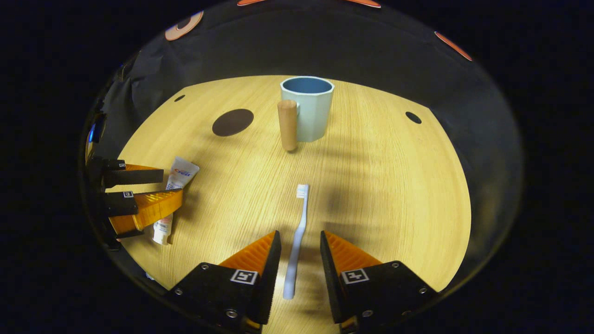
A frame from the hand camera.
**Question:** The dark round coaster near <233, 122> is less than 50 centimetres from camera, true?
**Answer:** yes

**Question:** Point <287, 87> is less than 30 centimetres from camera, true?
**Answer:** yes

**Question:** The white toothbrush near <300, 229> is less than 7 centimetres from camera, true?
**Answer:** no

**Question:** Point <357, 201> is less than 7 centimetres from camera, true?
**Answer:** no

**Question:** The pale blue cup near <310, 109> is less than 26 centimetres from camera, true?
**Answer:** yes

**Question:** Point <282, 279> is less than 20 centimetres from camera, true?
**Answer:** yes

